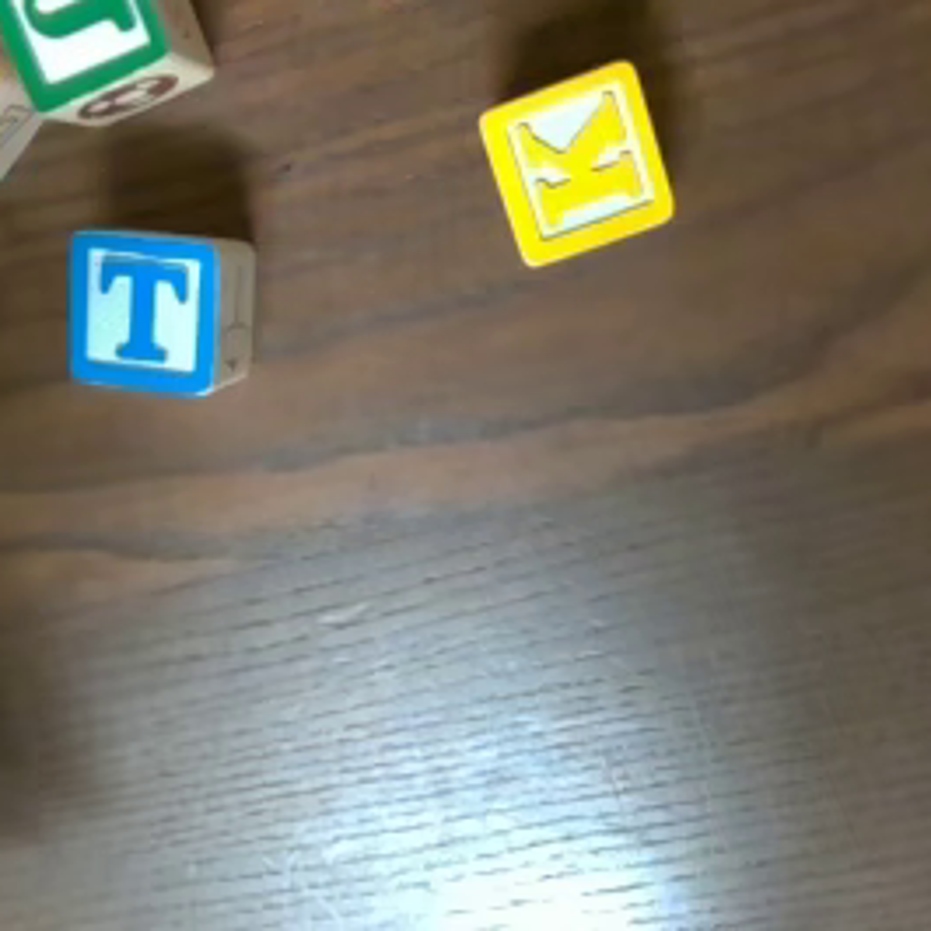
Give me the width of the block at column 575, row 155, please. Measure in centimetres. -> Roughly 2.9 centimetres.
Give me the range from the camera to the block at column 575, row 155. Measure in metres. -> About 0.214 metres.
